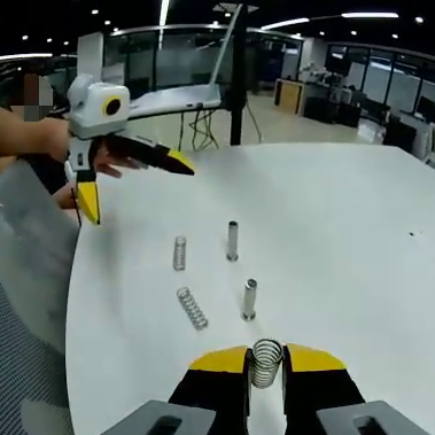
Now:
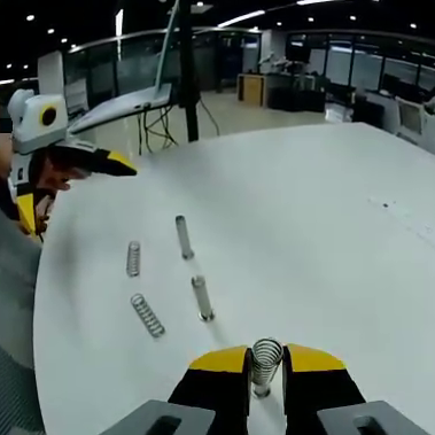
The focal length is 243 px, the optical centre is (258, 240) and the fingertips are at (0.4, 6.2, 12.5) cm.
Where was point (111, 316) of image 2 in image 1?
[155, 305]
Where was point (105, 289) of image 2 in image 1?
[149, 279]
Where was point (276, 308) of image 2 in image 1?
[308, 314]
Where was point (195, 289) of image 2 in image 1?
[247, 291]
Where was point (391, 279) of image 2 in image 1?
[410, 303]
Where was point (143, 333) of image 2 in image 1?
[187, 324]
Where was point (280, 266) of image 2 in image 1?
[315, 278]
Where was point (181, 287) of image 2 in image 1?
[225, 286]
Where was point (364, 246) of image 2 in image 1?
[390, 270]
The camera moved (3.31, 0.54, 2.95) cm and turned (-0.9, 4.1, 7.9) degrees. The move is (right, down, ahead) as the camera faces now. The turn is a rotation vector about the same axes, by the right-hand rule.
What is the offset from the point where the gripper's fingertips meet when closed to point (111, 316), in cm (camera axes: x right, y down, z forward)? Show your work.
Match in image 1: (155, 305)
Lens distortion: too large to triangulate
Estimated depth ≈ 22.0 cm
Right of the camera ≈ -16.0 cm
Down from the camera ≈ 8.2 cm
Offset = (right, down, depth) - fingertips = (-16.0, 8.2, 22.0) - (0.4, 6.2, 12.5) = (-16.4, 2.0, 9.5) cm
Would the fingertips close on that exact spot? no
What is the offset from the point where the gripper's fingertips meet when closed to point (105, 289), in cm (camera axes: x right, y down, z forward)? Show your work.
Match in image 1: (149, 279)
Lens distortion: too large to triangulate
Estimated depth ≈ 24.5 cm
Right of the camera ≈ -18.5 cm
Down from the camera ≈ 5.9 cm
Offset = (right, down, depth) - fingertips = (-18.5, 5.9, 24.5) - (0.4, 6.2, 12.5) = (-18.9, -0.3, 12.0) cm
Would the fingertips close on that exact spot? no
